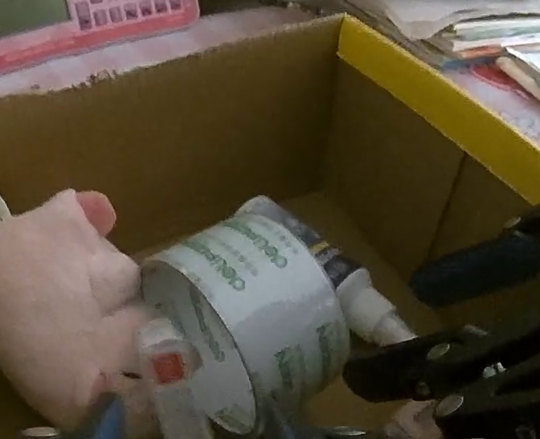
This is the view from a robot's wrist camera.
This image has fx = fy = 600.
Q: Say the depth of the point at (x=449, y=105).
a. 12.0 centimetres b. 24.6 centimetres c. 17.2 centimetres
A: b.
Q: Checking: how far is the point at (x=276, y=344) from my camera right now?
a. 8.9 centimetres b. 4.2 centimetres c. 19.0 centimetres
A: c.
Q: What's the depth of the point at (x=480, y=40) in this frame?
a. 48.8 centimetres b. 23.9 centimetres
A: a.
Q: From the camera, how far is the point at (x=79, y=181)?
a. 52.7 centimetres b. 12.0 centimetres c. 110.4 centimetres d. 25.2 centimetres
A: d.
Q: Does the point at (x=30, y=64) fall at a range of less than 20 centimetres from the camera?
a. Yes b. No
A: b.
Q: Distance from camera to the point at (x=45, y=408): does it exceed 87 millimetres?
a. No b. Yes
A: b.
